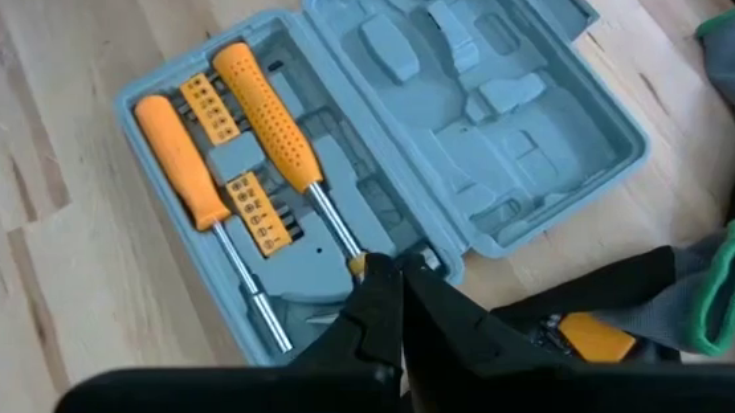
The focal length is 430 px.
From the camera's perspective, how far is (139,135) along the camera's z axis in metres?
0.243

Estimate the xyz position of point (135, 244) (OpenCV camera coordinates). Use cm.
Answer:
(-13.9, 2.3, 25.4)

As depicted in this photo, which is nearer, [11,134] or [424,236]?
[424,236]

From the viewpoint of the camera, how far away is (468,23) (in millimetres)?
271

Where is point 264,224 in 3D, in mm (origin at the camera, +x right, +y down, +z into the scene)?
(-57, 10, 235)

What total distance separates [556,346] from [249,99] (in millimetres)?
222

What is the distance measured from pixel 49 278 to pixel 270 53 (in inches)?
7.45

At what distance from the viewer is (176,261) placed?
252 millimetres

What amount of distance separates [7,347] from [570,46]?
0.367m

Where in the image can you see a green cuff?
[733, 272]

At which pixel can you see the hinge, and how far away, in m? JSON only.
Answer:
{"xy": [456, 242], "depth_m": 0.225}

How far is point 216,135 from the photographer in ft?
0.815

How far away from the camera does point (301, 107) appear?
10.11 inches

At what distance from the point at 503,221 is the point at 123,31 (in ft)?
0.920

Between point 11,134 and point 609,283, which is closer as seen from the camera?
point 609,283

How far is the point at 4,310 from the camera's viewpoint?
0.805 ft

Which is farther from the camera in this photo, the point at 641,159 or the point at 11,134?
the point at 11,134

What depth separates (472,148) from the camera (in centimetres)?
25.2

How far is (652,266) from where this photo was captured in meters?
0.233
